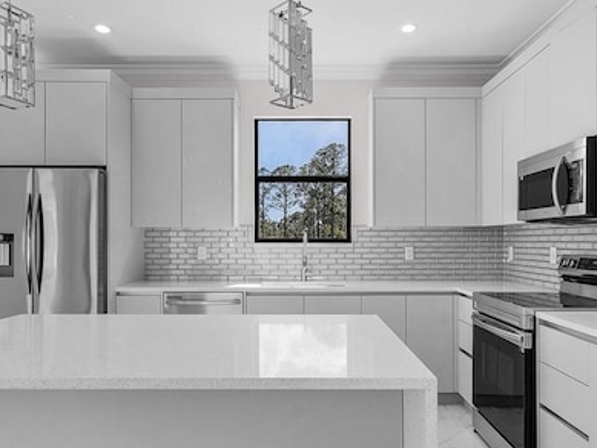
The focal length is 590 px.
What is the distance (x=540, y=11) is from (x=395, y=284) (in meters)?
2.07

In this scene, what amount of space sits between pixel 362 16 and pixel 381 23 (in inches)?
7.6

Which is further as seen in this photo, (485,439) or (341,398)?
(485,439)

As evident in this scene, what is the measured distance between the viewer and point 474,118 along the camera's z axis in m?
4.57

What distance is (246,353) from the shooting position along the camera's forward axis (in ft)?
5.78

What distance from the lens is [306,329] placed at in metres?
2.21

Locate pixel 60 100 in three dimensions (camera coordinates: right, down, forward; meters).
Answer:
(-1.67, -0.86, 4.13)

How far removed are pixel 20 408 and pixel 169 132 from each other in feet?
9.92

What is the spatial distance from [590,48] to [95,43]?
3183 mm

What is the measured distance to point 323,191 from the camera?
4.93 meters

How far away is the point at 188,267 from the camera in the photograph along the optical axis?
4832mm

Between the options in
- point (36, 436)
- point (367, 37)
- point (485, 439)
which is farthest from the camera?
point (367, 37)

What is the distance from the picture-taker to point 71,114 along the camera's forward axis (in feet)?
13.5

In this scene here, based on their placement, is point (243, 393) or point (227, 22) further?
point (227, 22)

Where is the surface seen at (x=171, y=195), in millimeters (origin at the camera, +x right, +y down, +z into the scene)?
(-978, -216, 4525)

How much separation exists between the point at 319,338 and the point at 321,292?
213cm

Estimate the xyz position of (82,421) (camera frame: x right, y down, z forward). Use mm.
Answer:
(-670, 610, 1804)

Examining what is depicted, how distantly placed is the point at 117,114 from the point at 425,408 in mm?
3402

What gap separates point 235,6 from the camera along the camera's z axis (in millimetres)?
3574

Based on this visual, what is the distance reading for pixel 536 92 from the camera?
3474 mm

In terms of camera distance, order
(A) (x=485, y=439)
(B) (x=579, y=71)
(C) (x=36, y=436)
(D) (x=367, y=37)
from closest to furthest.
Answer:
(C) (x=36, y=436), (B) (x=579, y=71), (A) (x=485, y=439), (D) (x=367, y=37)

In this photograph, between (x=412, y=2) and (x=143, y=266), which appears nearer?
(x=412, y=2)

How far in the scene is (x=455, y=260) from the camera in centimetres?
490
